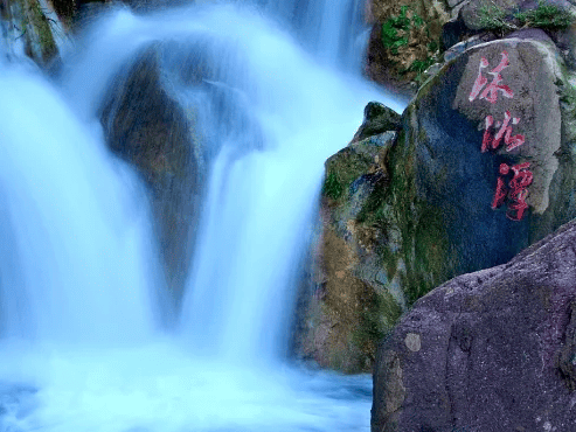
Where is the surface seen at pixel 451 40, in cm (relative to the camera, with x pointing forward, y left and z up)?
(841, -143, 157)

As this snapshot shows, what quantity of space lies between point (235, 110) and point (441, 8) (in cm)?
290

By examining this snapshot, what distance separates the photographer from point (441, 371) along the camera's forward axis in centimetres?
469

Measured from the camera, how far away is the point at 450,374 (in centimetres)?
466

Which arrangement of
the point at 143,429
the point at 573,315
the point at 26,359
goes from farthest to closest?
the point at 26,359 → the point at 143,429 → the point at 573,315

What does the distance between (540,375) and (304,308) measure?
11.1 ft

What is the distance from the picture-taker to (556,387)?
4.40 metres

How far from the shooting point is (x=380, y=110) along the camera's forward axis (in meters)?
7.82

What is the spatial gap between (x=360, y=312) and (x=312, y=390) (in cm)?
76

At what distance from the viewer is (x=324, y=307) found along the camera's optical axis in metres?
7.64

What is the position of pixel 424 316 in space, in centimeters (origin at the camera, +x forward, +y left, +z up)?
(481, -67, -50)

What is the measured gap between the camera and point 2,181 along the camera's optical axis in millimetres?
8726

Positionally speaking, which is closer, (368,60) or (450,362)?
(450,362)

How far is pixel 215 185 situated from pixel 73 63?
3.02m

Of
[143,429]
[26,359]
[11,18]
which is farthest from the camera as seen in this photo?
[11,18]

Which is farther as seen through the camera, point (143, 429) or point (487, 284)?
point (143, 429)

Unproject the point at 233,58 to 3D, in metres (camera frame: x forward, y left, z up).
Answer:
(9.64, 0.57, 1.65)

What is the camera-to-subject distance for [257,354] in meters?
7.70

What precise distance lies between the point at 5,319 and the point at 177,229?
5.85 feet

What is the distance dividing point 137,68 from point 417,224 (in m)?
3.65

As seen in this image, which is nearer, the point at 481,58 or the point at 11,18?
the point at 481,58

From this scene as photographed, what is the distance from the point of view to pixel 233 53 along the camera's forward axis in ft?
31.9

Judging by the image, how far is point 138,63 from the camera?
30.9 ft
